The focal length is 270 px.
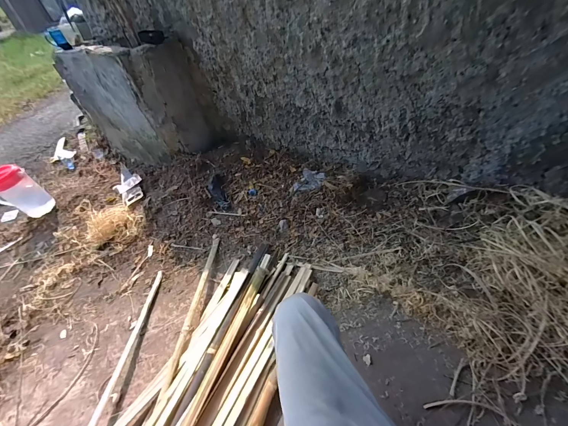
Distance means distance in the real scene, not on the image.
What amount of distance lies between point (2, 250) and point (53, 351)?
741 mm

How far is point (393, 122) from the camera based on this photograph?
3.405 ft

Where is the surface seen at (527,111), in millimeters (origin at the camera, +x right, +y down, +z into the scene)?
(749, -311, 821)

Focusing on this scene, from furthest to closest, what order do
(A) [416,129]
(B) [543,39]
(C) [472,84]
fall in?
(A) [416,129], (C) [472,84], (B) [543,39]

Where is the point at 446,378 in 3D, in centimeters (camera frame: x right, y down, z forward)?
(44.2, 45.1, 72.8)

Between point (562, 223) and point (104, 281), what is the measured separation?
162.7 centimetres

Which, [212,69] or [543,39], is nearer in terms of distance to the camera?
[543,39]

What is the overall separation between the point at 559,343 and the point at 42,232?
2.059 meters

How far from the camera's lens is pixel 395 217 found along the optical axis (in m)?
1.076

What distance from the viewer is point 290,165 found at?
4.399 ft

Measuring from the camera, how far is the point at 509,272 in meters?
0.761

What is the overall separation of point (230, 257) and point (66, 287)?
69.6 cm

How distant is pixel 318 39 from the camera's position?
966mm

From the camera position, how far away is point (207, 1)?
3.489ft

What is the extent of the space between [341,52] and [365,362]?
102.8cm

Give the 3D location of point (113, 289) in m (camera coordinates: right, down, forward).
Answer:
(-0.696, 0.310, 1.089)

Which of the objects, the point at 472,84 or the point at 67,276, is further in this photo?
the point at 67,276

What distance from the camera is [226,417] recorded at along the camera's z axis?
0.690 m

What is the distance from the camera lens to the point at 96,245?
1.241 metres

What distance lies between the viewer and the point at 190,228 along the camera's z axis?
48.14 inches

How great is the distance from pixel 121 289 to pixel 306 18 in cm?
124.8

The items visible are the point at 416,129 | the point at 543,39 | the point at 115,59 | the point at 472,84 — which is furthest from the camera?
the point at 115,59

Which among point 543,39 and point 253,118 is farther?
point 253,118
